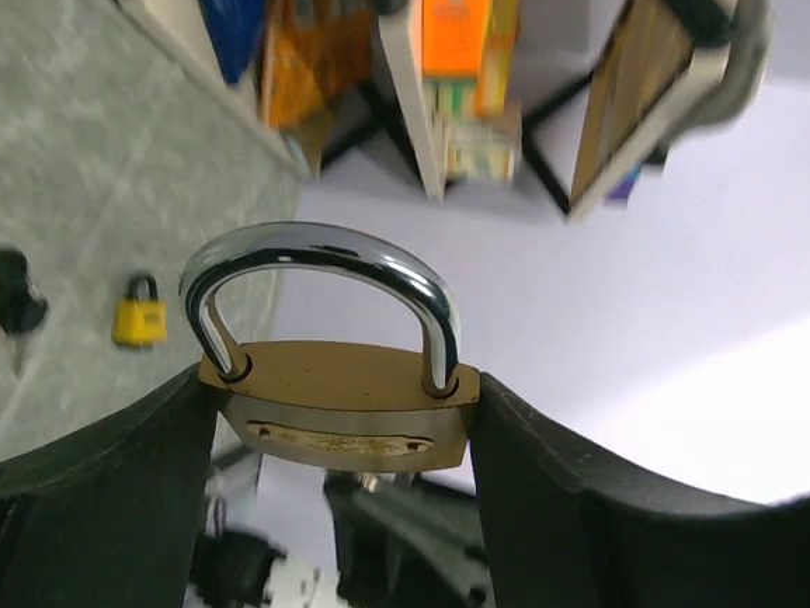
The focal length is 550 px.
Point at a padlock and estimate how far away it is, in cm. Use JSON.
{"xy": [343, 406], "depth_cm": 12.6}
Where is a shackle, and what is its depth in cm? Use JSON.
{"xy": [336, 250], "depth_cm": 9.6}
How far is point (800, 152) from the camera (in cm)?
76.4
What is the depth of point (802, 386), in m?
0.755
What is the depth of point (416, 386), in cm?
12.8
